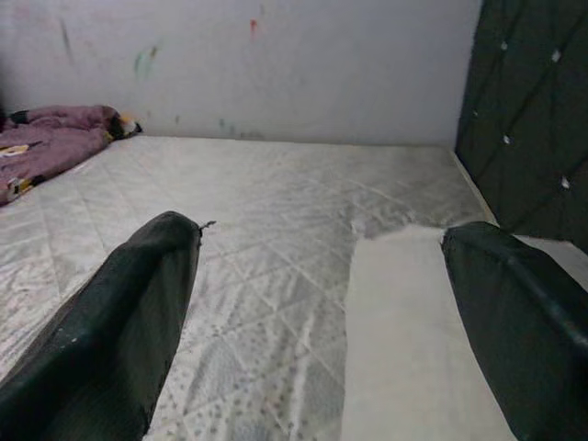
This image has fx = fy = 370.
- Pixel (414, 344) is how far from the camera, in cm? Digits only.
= 38.2
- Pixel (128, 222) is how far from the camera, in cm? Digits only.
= 88.8
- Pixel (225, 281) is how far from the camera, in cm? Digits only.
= 69.3
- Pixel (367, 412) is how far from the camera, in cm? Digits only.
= 35.5
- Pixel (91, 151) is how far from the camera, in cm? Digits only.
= 130.5
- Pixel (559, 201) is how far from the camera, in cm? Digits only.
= 61.3
